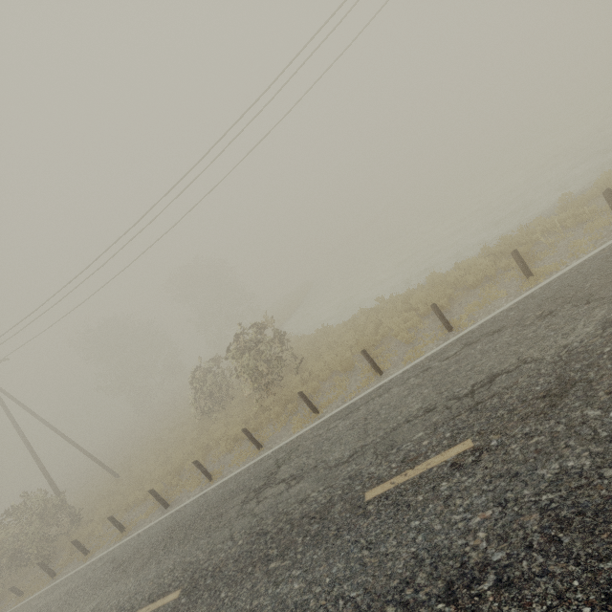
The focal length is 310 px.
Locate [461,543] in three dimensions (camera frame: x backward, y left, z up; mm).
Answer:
(-4133, -2099, -3209)

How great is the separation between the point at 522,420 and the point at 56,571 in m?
21.3

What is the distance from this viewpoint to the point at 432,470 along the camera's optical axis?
5.33 m

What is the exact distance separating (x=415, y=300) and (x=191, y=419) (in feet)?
57.4

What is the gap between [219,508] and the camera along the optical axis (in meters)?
9.11

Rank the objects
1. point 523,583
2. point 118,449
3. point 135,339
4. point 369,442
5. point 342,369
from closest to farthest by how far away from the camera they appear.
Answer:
point 523,583 < point 369,442 < point 342,369 < point 118,449 < point 135,339

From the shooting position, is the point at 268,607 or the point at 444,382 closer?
the point at 268,607

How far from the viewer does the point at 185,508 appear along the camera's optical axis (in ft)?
35.4

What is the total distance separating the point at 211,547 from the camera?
25.2 ft

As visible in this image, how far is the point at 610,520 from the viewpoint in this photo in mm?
3379

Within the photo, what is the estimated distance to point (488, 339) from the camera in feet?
24.3

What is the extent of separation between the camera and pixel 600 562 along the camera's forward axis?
3.18 meters

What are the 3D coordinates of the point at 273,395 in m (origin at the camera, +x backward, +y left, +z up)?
(-13.70, 1.43, -4.00)

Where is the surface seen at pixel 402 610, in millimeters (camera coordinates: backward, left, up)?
(-3965, -1245, -3946)

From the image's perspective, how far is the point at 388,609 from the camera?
407 centimetres

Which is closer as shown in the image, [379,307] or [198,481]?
[198,481]

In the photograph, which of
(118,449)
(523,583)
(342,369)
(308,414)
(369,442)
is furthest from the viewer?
(118,449)

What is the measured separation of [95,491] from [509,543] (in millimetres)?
28975

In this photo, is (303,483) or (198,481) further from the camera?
(198,481)

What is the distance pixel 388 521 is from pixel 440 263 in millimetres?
13752
